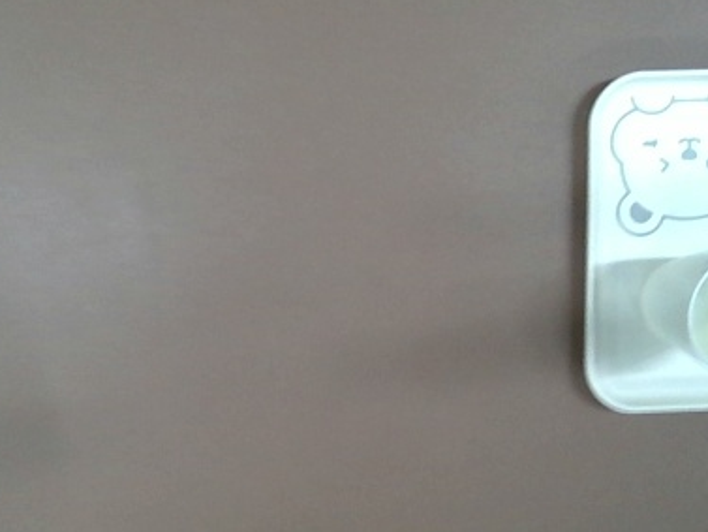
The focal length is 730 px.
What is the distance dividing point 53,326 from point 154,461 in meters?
0.116

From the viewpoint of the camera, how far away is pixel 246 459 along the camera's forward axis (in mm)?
492

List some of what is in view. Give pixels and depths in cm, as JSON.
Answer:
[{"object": "tray", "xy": [605, 309], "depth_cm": 49.8}]

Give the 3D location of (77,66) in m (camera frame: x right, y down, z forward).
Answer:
(-0.180, -0.129, 0.472)

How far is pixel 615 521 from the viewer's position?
0.508 meters

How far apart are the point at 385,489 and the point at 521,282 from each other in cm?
16.9

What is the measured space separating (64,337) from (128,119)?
0.152 metres

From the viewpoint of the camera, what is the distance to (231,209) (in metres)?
0.482

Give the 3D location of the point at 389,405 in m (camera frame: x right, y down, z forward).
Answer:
(0.024, 0.095, 0.495)

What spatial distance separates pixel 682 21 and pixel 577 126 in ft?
0.307

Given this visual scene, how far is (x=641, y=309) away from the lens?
50.0 cm

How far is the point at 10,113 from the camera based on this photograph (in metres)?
0.471

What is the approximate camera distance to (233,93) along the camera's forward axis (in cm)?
47.8

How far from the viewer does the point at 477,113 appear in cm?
48.8

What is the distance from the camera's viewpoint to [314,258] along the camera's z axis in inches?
19.18
